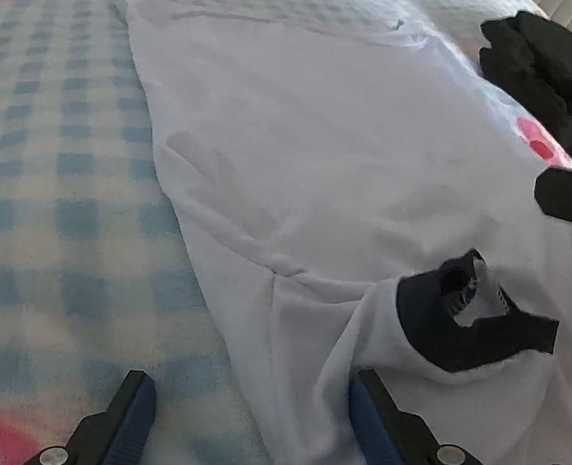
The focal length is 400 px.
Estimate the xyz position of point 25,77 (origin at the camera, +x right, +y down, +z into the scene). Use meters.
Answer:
(-0.159, -0.103, 0.196)

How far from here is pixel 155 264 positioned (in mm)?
131

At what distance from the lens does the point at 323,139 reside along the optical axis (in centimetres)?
20.0

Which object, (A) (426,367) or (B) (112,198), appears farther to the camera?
(B) (112,198)

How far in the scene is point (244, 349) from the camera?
11.7cm

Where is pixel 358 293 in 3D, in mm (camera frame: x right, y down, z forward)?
(25, 21, 135)

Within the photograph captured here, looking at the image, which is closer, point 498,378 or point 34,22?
point 498,378

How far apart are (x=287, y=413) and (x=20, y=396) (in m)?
0.076

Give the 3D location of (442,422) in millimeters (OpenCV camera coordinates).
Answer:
(55, 62, 116)

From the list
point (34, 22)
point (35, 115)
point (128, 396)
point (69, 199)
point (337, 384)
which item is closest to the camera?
point (128, 396)

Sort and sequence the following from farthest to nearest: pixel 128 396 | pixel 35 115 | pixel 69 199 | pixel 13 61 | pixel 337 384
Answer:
1. pixel 13 61
2. pixel 35 115
3. pixel 69 199
4. pixel 337 384
5. pixel 128 396

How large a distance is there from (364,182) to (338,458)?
4.87 inches

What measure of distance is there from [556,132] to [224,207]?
50.4 centimetres

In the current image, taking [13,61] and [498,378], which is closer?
[498,378]

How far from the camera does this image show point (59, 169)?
148 millimetres

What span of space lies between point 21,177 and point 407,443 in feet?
0.546

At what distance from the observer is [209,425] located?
0.100 metres

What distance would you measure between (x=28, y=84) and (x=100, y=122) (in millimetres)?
71

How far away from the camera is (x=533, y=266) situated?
181 mm

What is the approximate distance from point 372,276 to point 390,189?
0.182 feet

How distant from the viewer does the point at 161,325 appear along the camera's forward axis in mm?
116

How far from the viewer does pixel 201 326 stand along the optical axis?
4.75 inches

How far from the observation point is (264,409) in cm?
10.7
